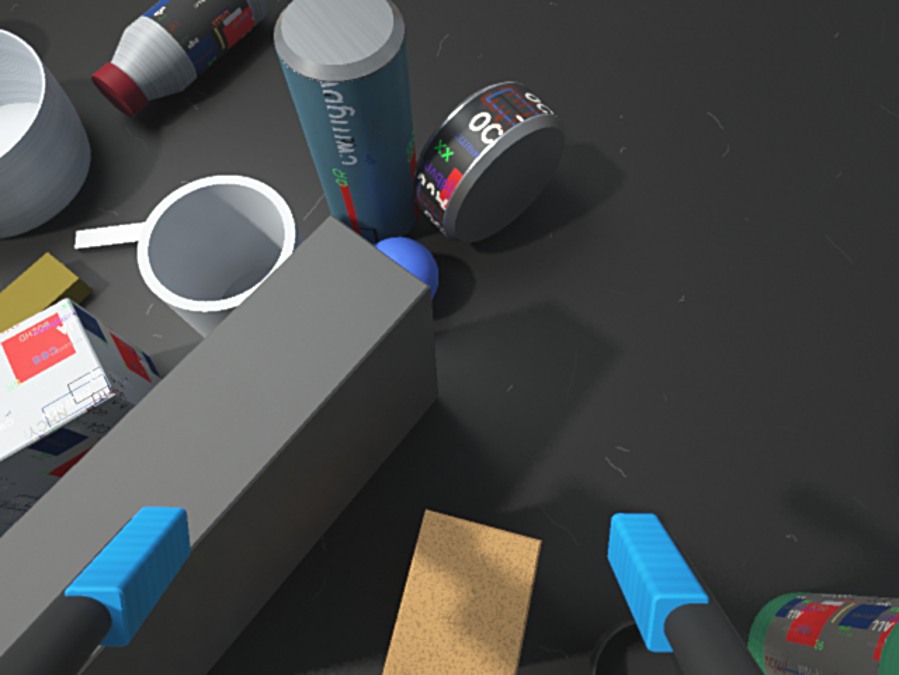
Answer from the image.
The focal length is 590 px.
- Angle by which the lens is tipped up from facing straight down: 21 degrees
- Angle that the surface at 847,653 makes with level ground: 90 degrees
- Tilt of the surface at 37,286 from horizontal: 0 degrees
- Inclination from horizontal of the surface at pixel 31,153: 89 degrees
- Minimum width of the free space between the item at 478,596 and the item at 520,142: 5.8 inches
